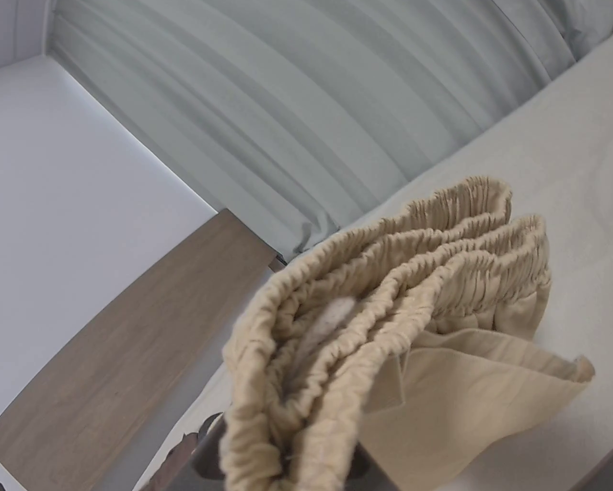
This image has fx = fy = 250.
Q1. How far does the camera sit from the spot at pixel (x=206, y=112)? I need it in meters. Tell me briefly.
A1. Along the camera's viewing axis, the spot at pixel (x=206, y=112) is 1.020 m out.

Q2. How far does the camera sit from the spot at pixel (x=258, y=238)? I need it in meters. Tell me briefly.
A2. Along the camera's viewing axis, the spot at pixel (x=258, y=238) is 1.323 m out.

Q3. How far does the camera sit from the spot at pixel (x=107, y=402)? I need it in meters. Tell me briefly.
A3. Along the camera's viewing axis, the spot at pixel (x=107, y=402) is 0.587 m out.

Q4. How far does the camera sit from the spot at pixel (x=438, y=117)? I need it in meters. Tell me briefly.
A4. Along the camera's viewing axis, the spot at pixel (x=438, y=117) is 0.740 m out.

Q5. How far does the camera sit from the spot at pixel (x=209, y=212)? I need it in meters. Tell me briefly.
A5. Along the camera's viewing axis, the spot at pixel (x=209, y=212) is 1.324 m out.

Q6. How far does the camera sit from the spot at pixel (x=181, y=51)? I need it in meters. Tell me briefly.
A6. Along the camera's viewing axis, the spot at pixel (x=181, y=51) is 0.861 m out.

